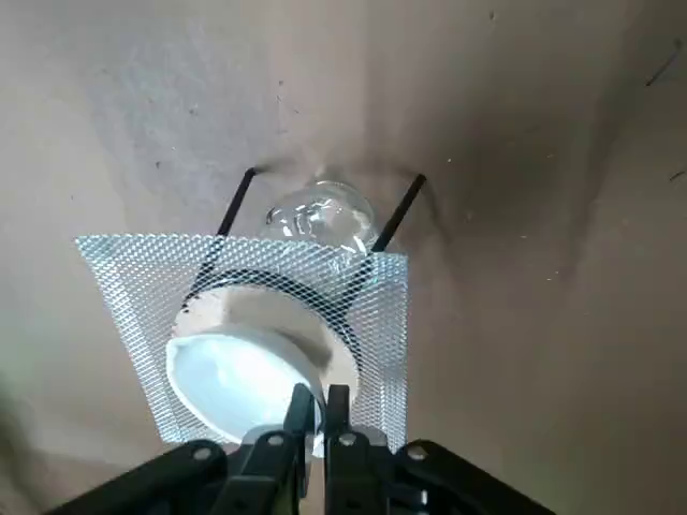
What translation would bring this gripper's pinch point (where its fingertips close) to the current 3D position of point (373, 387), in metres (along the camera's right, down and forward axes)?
(0.020, -0.002, 0.013)

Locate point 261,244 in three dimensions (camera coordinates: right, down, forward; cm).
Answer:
(-2.9, -0.5, 14.7)

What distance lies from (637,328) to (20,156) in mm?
451

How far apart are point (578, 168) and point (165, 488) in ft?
0.787

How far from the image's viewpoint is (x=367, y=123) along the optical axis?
0.786ft

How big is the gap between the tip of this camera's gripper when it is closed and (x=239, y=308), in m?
0.048

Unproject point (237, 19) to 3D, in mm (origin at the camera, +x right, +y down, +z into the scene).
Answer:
(-58, -130, 224)

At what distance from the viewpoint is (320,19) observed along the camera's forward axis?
0.216m

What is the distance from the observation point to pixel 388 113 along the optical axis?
23.4cm

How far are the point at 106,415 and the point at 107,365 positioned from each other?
3.77 inches

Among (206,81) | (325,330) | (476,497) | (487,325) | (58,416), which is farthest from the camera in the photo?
(58,416)

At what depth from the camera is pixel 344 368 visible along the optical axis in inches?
6.41

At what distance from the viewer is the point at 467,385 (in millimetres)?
334

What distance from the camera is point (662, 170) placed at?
0.220 metres

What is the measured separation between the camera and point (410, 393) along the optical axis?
35.2 centimetres

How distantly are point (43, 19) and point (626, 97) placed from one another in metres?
0.329

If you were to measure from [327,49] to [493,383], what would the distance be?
0.875 ft

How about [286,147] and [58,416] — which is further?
[58,416]

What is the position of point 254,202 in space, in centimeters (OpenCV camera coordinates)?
(-6.1, -3.9, 28.3)

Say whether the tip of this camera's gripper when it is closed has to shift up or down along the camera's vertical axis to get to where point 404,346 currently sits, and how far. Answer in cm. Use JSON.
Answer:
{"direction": "up", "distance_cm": 2.2}

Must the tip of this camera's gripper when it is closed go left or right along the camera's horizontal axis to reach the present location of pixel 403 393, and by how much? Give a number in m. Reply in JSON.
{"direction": "right", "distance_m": 0.032}

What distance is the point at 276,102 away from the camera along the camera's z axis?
24.4 cm

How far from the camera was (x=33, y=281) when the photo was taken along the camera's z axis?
0.377 metres

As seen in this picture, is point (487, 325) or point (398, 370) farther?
point (487, 325)

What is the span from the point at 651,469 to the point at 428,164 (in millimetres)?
322

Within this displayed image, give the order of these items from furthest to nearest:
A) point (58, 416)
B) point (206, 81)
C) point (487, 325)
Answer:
point (58, 416) → point (487, 325) → point (206, 81)
